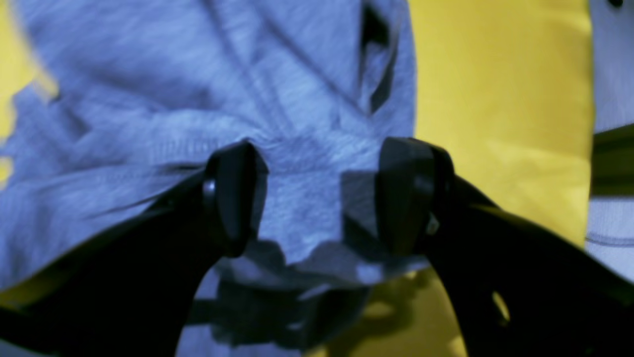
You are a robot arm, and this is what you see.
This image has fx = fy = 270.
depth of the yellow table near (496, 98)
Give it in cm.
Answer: 17.3
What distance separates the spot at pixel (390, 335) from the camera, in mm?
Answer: 160
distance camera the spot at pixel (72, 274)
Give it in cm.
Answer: 4.8
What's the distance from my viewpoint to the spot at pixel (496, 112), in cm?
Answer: 17.2
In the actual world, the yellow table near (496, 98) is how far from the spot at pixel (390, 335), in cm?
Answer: 16.3
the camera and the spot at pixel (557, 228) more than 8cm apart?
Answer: yes
